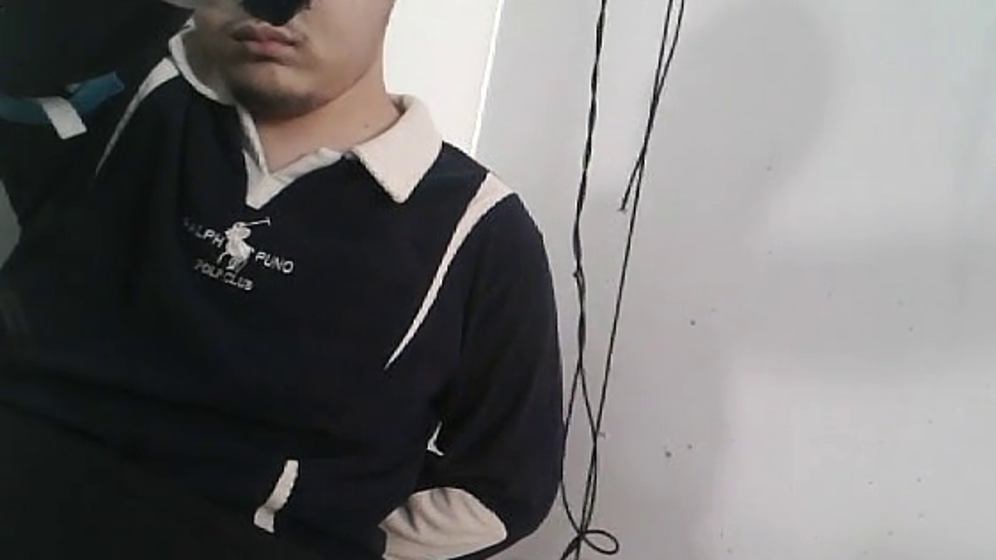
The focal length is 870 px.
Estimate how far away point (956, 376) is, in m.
0.738
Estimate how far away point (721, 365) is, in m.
0.914
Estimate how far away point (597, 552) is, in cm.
100.8
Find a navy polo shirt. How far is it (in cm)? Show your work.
Location: (313, 340)
Opposite edges: (186, 486), (351, 150)
Size in the image = √((351 − 186)² + (486 − 150)²) = 374 px
Actual size ≈ 28.2 cm
Distance from the camera = focal length × actual size ÷ size in the image = 870 × 28.2 ÷ 374 = 65.6 cm
